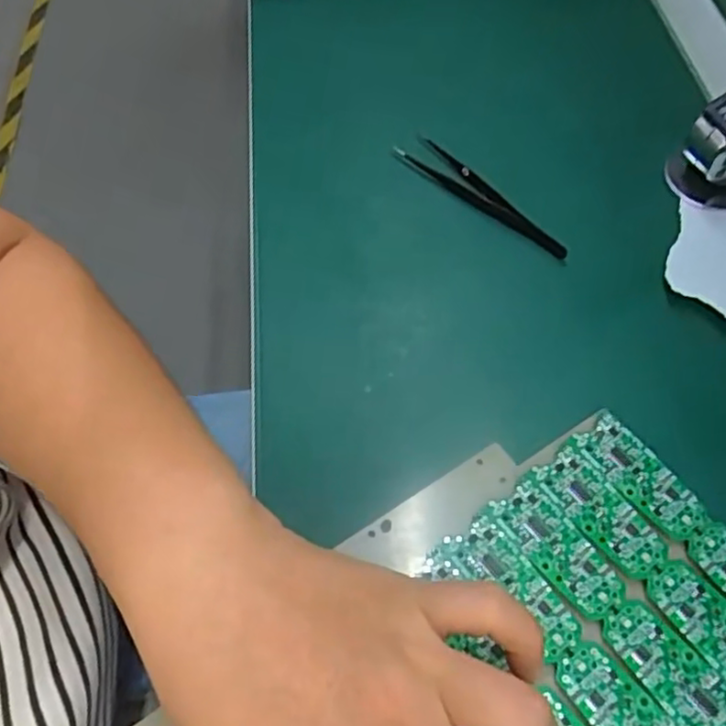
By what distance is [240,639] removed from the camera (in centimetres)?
20.1

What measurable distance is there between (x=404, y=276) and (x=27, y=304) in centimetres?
18.9

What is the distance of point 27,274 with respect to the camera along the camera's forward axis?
0.992ft

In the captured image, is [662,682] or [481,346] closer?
[662,682]

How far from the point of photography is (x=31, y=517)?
14.14 inches

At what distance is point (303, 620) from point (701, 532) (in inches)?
7.05

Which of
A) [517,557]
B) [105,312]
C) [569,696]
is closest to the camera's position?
[569,696]

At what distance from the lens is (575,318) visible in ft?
1.138

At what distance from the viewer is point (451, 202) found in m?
0.393

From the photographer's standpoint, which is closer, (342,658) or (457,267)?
(342,658)

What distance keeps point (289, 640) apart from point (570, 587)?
0.129 meters

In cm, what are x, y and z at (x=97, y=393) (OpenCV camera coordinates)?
(-10.9, 1.3, 27.2)

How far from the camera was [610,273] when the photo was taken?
356 millimetres

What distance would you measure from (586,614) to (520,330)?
0.467 feet

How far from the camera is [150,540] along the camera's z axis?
0.225 metres

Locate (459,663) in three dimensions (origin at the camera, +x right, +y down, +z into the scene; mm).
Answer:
(30, 94, 207)

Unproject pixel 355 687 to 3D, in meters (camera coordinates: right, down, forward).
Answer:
(-0.002, 0.096, 0.196)

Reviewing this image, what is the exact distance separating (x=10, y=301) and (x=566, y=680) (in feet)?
0.920

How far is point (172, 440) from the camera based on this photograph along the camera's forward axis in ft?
0.828

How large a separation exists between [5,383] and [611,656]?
0.275m

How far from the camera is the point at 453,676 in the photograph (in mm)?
203

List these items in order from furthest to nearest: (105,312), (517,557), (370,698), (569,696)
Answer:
(105,312), (517,557), (569,696), (370,698)

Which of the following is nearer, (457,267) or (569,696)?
(569,696)
